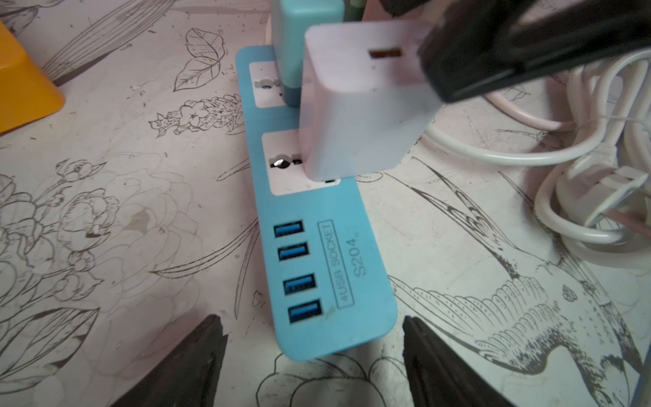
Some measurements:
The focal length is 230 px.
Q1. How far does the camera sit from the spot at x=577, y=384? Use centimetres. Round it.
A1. 11 cm

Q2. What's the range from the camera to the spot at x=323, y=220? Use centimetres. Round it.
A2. 10 cm

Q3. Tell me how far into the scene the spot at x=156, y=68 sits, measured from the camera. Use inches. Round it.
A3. 6 in

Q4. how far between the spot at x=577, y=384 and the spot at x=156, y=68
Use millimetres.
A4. 302 mm

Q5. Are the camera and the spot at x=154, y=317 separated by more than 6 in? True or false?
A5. false

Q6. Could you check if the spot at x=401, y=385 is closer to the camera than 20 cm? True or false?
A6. true

